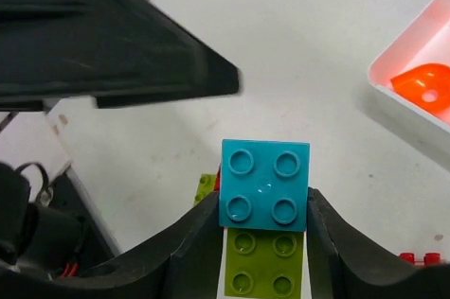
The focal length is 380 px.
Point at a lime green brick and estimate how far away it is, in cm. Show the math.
Location: (263, 263)
Endpoints: (225, 262), (302, 267)
Apparent size = √((302 - 225)² + (267 - 262)²) = 77 px
Physical size ≈ 2.8 cm
Depth = focal length · physical size / apparent size = 380 · 2.8 / 77 = 13.8 cm
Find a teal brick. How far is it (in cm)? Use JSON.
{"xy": [264, 184], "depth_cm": 13.0}
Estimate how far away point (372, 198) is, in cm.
30.1
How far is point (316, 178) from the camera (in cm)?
32.9
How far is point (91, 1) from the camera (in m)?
0.104
